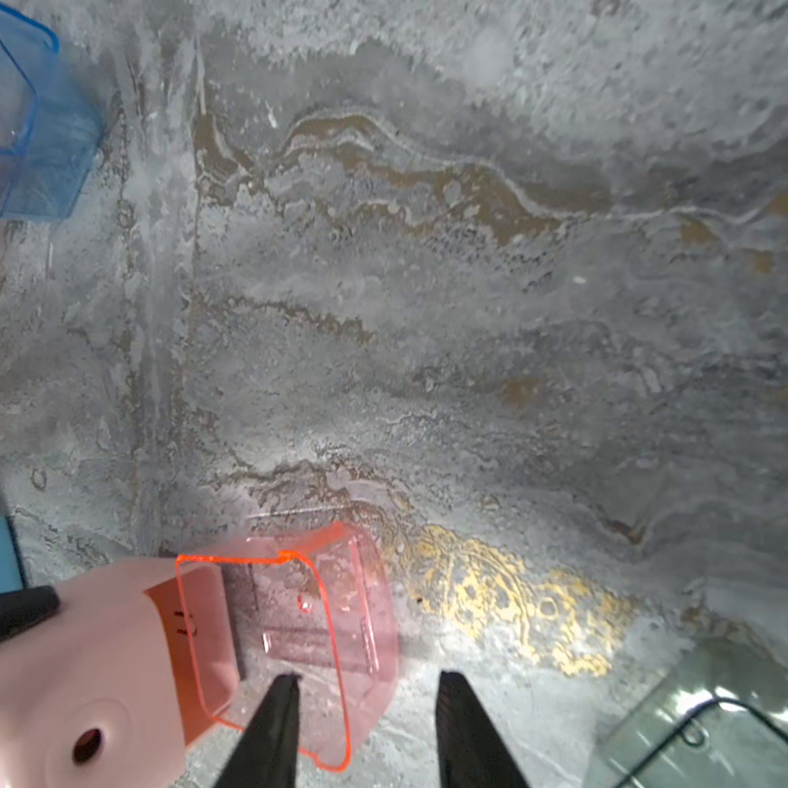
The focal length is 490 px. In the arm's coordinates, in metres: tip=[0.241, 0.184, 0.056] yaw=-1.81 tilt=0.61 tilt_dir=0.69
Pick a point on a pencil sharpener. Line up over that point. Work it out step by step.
Pencil sharpener: pixel (59, 678)
Going straight down, the gripper lands at: (461, 599)
Error right in the image ≈ -0.088 m
Error up in the image ≈ -0.016 m
Image right, in the arm's axes = (cos(yaw), sin(yaw)) = (cos(-1.81), sin(-1.81)) = (-0.237, -0.972)
Image up, in the arm's axes = (-sin(yaw), cos(yaw)) = (0.972, -0.237)
Move = error right * image right + error up * image up = -0.088 * (-0.237, -0.972) + (-0.016) * (0.972, -0.237) = (0.005, 0.089) m
New position = tip + move = (0.241, 0.184) + (0.005, 0.089) = (0.246, 0.273) m
Distance to move = sqrt(0.005^2 + 0.089^2) = 0.089 m
Lined up before the move (within 0.02 m)? 0.089 >= 0.02, so no
